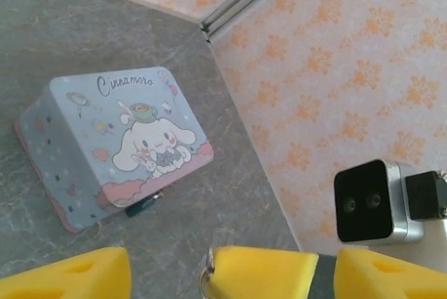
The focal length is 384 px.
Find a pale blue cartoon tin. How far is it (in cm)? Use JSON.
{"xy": [116, 144], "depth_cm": 35.1}
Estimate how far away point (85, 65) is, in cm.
47.8
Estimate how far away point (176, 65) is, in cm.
63.8
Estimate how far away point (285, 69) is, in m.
0.765
